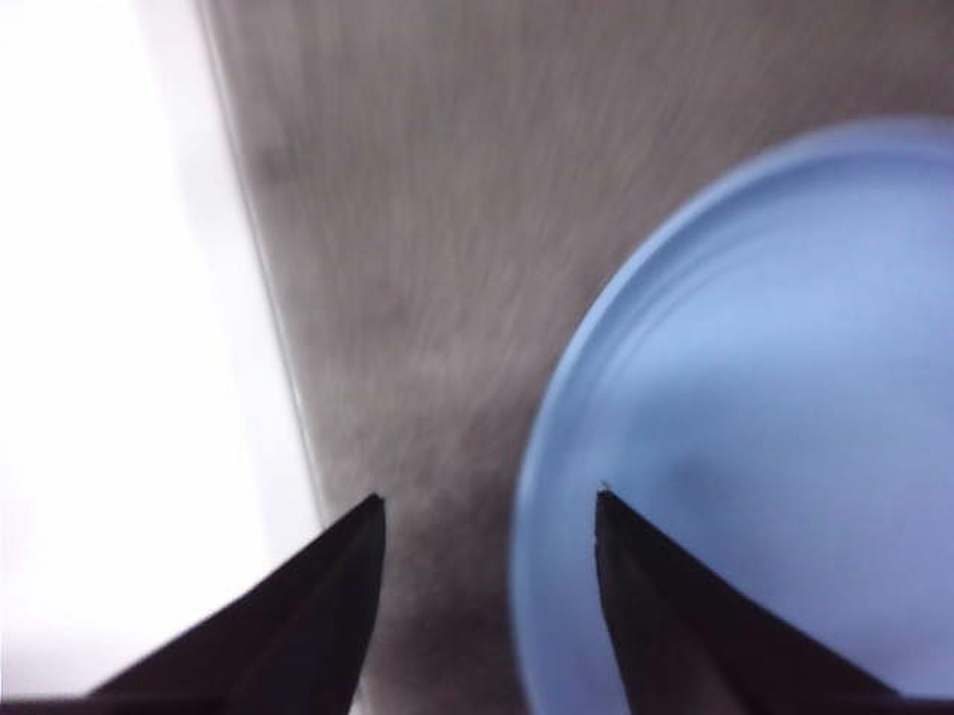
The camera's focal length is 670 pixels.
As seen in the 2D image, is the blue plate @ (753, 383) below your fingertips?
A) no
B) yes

A

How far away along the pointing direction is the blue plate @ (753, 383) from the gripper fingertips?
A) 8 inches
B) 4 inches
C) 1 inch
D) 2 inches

D

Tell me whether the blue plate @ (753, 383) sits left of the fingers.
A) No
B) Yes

A

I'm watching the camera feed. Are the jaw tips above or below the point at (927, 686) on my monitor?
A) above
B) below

A

